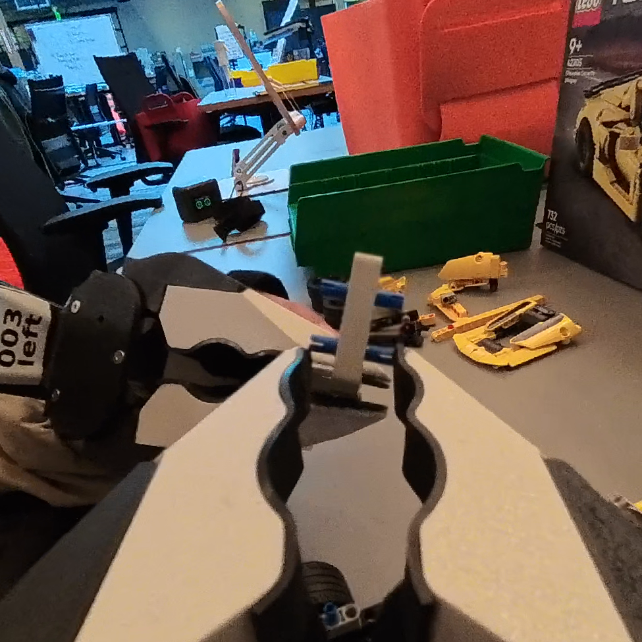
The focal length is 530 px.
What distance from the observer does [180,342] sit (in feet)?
0.689

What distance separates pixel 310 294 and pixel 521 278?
0.227 meters

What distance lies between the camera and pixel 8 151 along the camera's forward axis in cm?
143.6

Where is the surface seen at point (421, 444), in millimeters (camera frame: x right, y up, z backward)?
(19, -24, -97)

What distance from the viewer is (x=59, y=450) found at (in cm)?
31.0

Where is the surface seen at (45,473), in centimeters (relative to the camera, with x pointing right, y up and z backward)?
(-16.3, -9.3, -31.8)

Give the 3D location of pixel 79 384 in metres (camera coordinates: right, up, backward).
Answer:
(-0.101, -0.029, -0.232)

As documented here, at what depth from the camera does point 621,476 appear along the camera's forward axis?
0.291 m

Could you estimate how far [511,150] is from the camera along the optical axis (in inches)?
27.26

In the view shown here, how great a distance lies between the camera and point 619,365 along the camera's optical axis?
39.7 cm

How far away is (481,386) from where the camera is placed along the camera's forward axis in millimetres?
402

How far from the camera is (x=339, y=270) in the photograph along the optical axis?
0.638m

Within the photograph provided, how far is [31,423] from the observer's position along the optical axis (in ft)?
1.030
